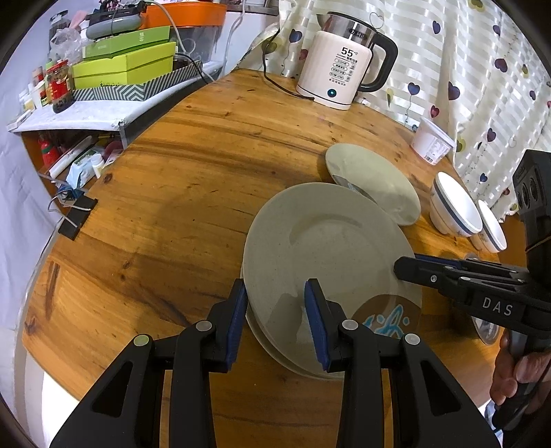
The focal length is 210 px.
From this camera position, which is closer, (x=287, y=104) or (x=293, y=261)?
(x=293, y=261)

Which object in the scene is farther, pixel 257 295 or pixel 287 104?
pixel 287 104

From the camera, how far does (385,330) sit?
4.83 inches

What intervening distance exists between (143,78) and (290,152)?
1.160 feet

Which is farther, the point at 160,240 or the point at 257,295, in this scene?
the point at 160,240

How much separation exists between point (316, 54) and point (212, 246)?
45.7 cm

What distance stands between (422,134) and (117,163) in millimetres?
595

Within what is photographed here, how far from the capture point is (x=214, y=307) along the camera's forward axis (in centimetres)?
9.3

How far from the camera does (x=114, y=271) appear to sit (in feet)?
0.434

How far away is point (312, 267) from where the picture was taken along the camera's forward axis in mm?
141

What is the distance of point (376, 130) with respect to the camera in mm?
410

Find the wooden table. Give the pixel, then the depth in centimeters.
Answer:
[193,180], 20.1 centimeters

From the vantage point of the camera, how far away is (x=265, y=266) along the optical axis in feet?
0.405

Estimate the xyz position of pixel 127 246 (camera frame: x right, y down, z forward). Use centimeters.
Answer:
(-12.3, 1.4, 14.6)

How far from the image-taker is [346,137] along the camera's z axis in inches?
13.21

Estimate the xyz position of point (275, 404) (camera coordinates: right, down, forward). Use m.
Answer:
(0.001, 0.119, 0.109)

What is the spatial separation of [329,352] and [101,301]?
0.530 feet

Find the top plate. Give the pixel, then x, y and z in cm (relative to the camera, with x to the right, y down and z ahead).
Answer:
(326, 248), at (3.9, 1.3, 15.3)

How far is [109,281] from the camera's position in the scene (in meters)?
0.127

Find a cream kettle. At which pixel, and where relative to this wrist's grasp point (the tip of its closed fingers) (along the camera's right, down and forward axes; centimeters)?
[340, 69], offset (14.3, -38.0, 20.7)
